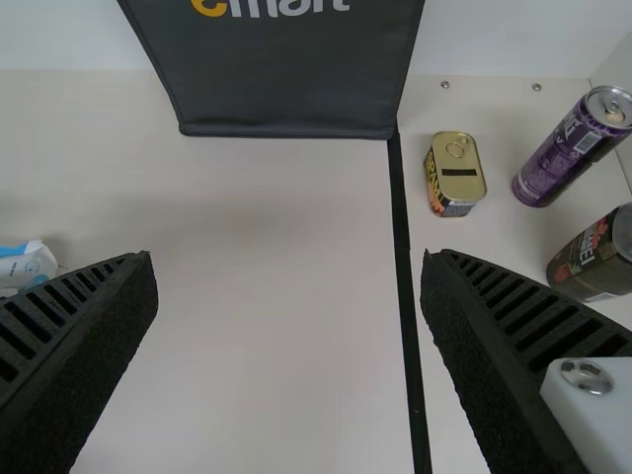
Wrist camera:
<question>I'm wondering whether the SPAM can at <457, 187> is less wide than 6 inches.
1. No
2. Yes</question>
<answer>2</answer>
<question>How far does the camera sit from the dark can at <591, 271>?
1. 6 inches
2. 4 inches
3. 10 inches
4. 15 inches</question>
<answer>4</answer>
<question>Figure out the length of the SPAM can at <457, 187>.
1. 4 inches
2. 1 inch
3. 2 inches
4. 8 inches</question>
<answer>1</answer>
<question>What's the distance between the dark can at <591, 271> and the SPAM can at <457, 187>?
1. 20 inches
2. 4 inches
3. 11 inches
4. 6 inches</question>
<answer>4</answer>
